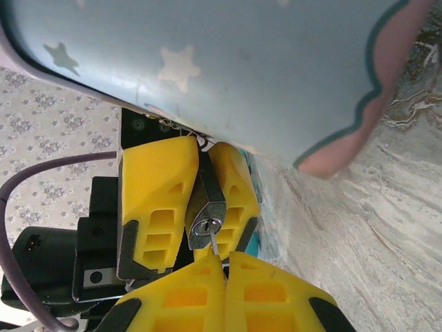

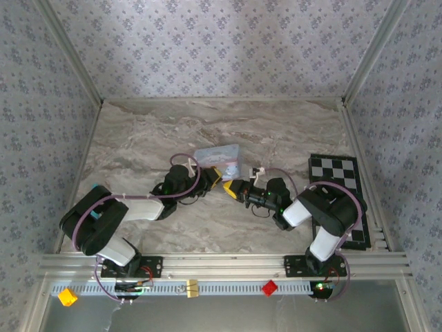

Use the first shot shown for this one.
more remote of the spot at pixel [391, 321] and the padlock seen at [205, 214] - The spot at pixel [391, 321]
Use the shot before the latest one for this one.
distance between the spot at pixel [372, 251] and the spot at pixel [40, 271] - 231 mm
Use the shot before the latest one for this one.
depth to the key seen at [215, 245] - 115 mm
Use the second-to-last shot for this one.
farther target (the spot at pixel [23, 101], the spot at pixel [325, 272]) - The spot at pixel [23, 101]
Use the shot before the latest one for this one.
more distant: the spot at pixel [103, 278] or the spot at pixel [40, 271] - The spot at pixel [40, 271]
